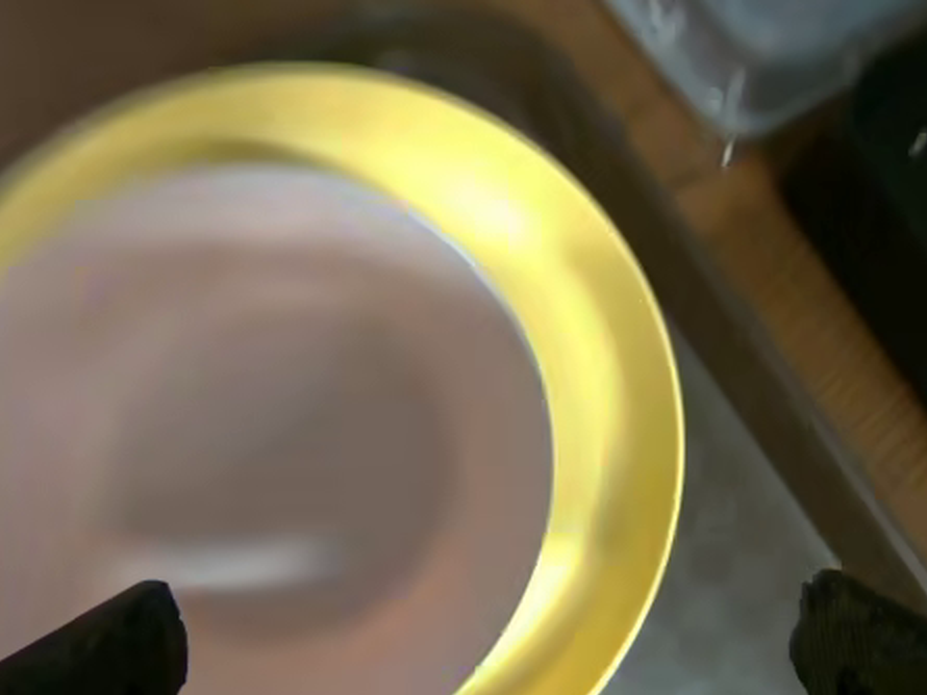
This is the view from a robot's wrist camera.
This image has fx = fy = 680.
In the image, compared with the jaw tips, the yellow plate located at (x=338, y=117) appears higher.
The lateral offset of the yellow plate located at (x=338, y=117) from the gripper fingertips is 37 mm to the left.
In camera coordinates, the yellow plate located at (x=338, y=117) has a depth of 179 mm.
